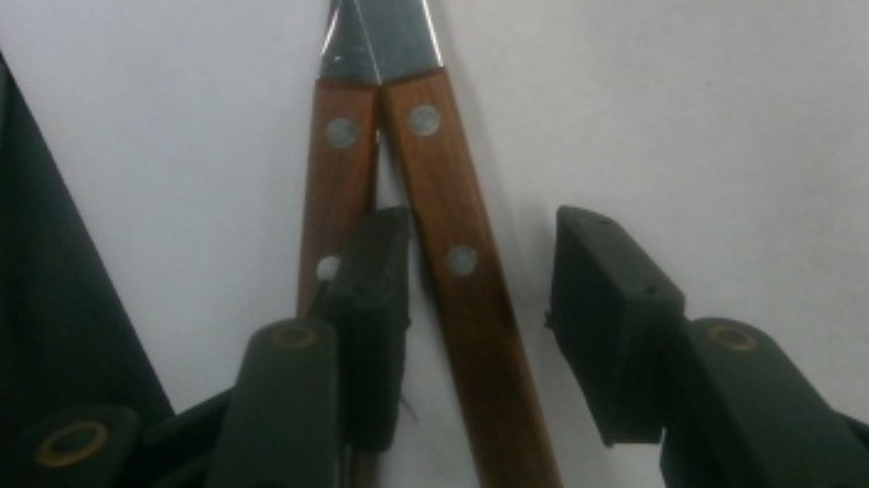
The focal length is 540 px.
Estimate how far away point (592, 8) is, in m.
0.112
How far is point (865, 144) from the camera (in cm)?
11.4
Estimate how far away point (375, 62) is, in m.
0.110
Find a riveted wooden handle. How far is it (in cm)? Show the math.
Pixel: (513, 457)
Edge pixels: (439, 304), (505, 286)
Span in pixels = sqrt((505 - 439)**2 + (304 - 286)**2) = 68 px
Physical span ~ 1.4 cm
Depth = focal length * physical span / span in pixels = 540 * 1.4 / 68 = 11.1 cm
